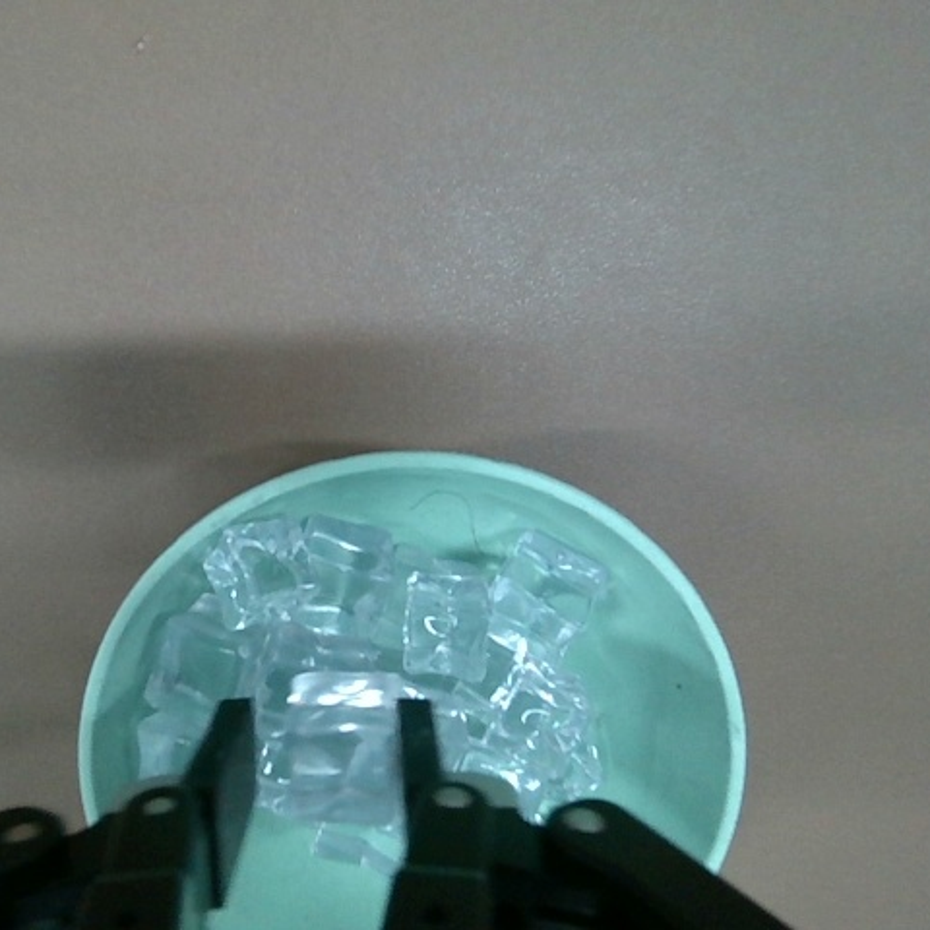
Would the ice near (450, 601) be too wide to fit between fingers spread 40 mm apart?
nope
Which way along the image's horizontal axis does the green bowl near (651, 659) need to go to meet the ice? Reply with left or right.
left
